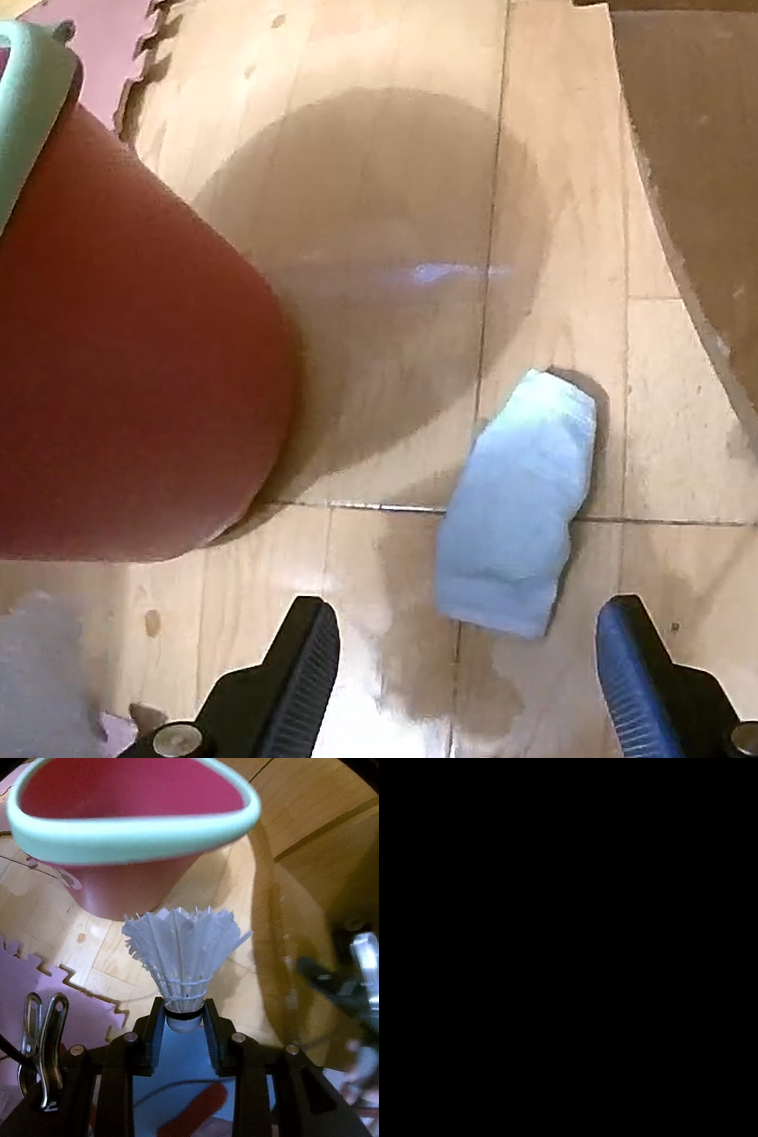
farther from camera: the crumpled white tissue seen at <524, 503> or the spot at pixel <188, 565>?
spot at pixel <188, 565>
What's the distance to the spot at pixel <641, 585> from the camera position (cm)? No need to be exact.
29
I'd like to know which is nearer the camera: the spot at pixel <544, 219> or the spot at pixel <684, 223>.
spot at pixel <684, 223>
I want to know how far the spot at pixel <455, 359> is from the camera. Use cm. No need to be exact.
36
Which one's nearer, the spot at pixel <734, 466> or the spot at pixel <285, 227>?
spot at pixel <734, 466>
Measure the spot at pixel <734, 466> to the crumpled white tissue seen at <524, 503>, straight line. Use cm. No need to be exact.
11
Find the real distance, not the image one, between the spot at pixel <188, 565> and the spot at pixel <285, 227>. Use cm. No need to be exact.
22
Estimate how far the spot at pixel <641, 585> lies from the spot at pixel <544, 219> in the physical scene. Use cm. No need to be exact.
21
